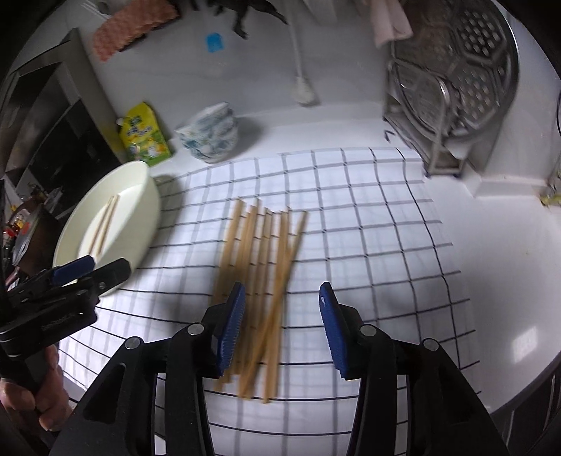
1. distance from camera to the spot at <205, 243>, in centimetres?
29.3cm.
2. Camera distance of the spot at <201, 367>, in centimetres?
6.2cm.
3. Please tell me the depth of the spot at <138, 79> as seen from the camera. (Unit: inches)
12.5in.
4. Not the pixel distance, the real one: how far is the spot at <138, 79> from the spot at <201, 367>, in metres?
0.583m.
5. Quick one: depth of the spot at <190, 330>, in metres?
0.073m.
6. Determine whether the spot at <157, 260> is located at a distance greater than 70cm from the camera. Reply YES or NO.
NO.
